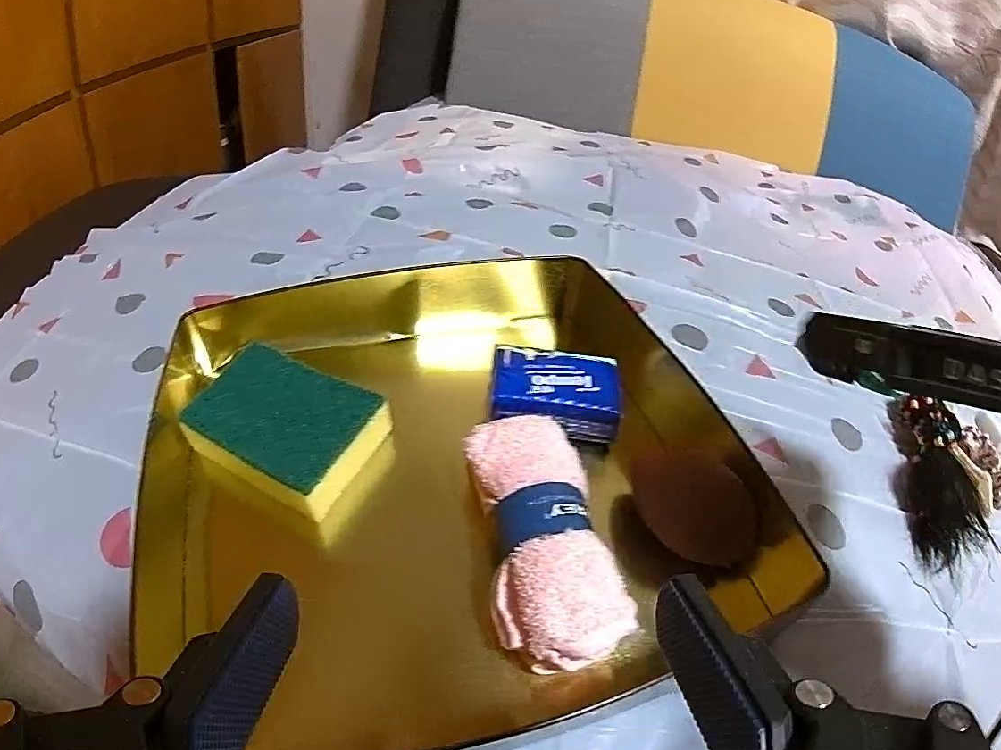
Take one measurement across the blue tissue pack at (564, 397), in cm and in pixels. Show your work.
Real span ≈ 7.1 cm
Edge pixels: (490, 388), (620, 404)
Span in the image = √((620 - 490)² + (404 - 388)²) = 131 px
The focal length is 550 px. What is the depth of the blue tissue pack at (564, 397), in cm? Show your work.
Distance = focal length · real span / span in the image = 550 · 7.1 / 131 = 29.8 cm
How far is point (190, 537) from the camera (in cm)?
24.9
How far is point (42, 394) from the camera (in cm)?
32.0
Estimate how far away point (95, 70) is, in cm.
60.8
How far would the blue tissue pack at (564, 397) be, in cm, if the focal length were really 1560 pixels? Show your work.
Distance = focal length · real span / span in the image = 1560 · 7.1 / 131 = 84.5 cm
